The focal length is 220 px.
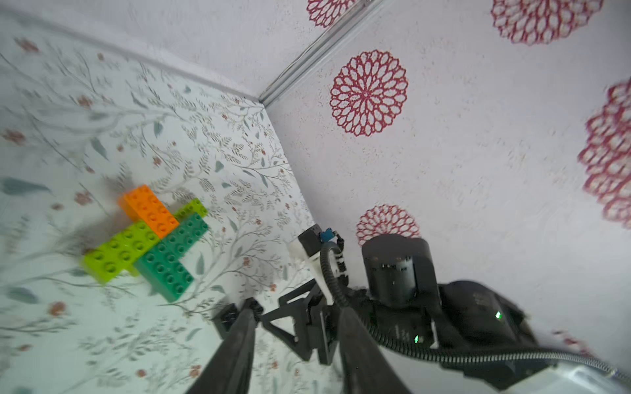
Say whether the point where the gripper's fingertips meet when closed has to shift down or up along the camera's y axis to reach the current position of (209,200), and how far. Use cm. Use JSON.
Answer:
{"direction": "up", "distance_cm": 4.1}

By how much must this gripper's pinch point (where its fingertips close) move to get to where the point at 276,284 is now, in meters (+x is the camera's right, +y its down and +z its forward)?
(-0.048, 0.121, 0.357)

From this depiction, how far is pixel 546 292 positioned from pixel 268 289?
24.87 inches

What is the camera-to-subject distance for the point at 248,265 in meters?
0.412

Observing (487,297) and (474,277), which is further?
(474,277)

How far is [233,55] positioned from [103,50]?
0.881ft

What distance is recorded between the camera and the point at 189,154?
40.4cm

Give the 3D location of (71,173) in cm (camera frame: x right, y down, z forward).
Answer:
(-26.7, -2.4, 25.7)

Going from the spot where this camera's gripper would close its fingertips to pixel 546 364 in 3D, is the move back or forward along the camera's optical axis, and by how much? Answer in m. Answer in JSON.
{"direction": "forward", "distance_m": 0.087}

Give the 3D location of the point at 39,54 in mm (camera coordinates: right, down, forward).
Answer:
(-333, -169, 281)

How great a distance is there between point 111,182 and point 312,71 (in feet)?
1.952

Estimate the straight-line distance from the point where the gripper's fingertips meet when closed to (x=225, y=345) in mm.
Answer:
34

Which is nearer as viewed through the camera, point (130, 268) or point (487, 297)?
point (487, 297)

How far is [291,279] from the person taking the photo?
49.2 centimetres

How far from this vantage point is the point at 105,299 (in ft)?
0.777

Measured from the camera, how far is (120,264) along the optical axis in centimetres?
23.3

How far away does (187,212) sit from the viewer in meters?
0.341

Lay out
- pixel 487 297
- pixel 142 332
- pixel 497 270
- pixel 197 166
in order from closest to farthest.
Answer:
pixel 487 297 < pixel 142 332 < pixel 197 166 < pixel 497 270

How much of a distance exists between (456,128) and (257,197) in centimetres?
50.7

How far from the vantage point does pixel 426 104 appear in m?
0.557

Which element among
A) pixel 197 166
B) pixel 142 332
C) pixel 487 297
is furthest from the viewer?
pixel 197 166

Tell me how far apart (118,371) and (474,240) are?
70.5 cm

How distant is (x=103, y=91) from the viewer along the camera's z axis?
327 millimetres

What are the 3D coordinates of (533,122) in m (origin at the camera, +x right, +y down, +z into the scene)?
(0.504, -0.147, 0.475)

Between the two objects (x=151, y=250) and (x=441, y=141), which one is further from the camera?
(x=441, y=141)

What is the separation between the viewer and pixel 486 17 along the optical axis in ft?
1.589
